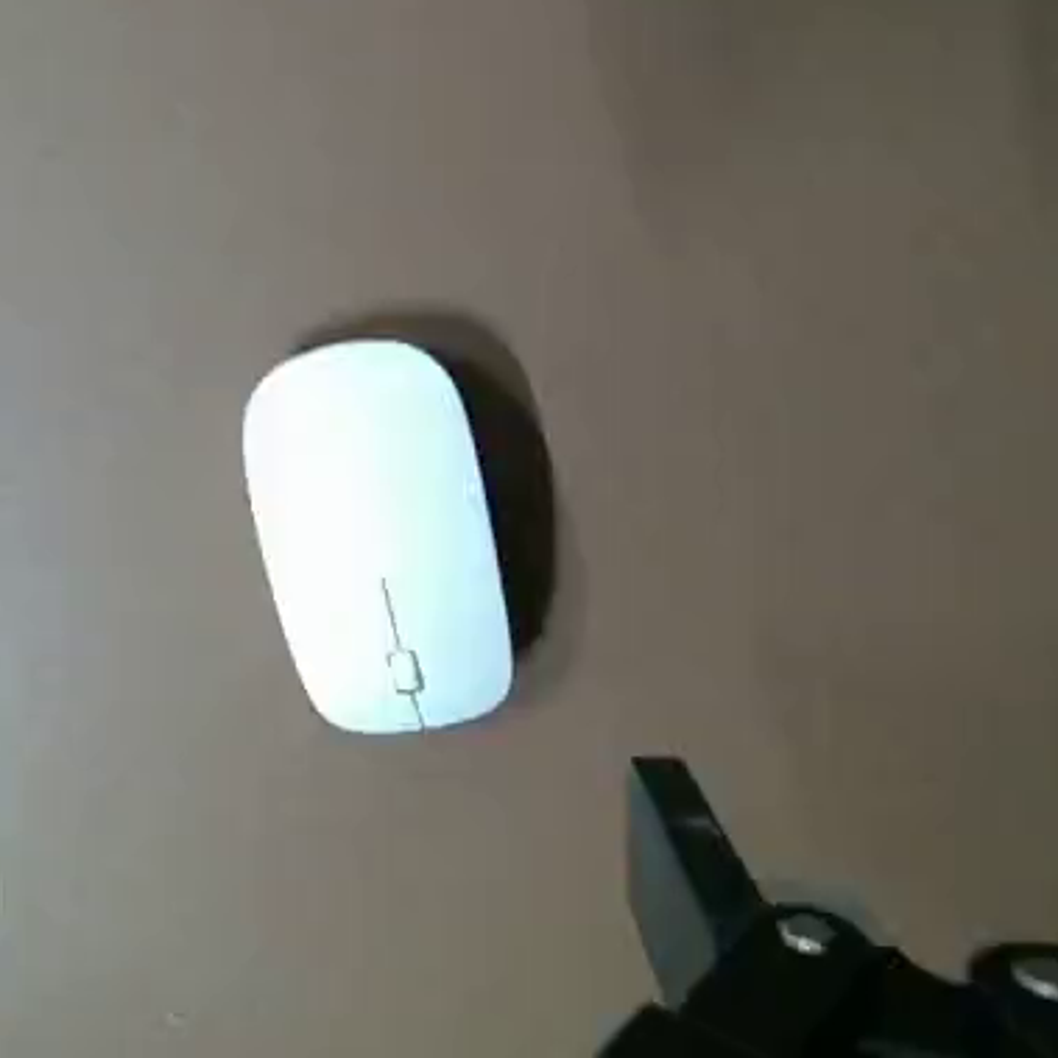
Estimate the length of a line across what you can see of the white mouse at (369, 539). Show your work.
Physical size ≈ 5.7 cm
Edges: (266, 561), (487, 514)
Size in the image = √((487 − 266)² + (561 − 514)²) = 226 px
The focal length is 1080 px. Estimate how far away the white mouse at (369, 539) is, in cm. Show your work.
Distance from the camera = focal length × physical size / size in the image = 1080 × 5.7 / 226 = 27.2 cm
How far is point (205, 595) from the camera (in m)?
0.299
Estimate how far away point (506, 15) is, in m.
0.249
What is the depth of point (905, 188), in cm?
25.8
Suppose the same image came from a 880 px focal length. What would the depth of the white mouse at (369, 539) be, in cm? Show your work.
Distance from the camera = focal length × physical size / size in the image = 880 × 5.7 / 226 = 22.2 cm
